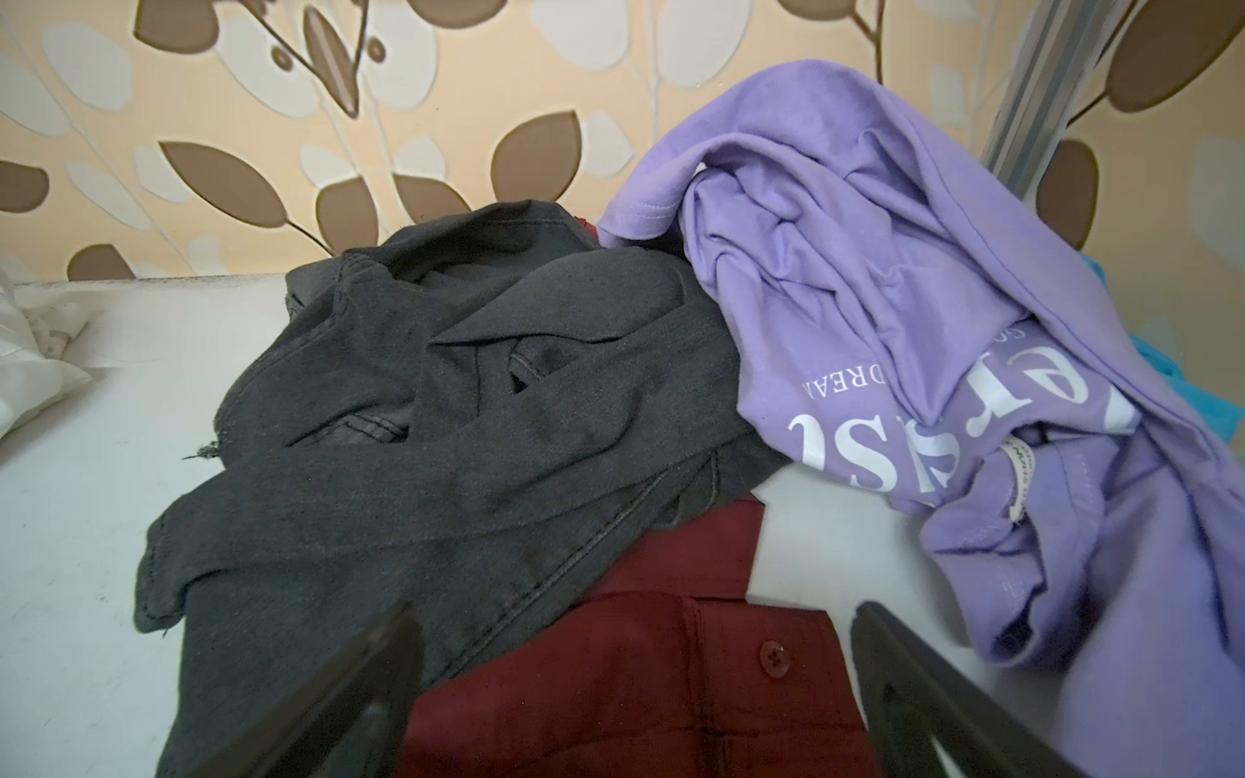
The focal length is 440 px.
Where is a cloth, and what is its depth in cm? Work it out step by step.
Pixel: (931, 338)
Endpoints: (901, 500), (1110, 302)
Span in the image = √((1110 − 901)² + (500 − 302)²) = 288 px
True span ≈ 12.9 cm
Distance = focal length × true span ÷ span in the image = 440 × 12.9 ÷ 288 = 19.7 cm
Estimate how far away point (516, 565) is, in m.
0.171
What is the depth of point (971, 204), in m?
0.209
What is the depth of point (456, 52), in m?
0.375
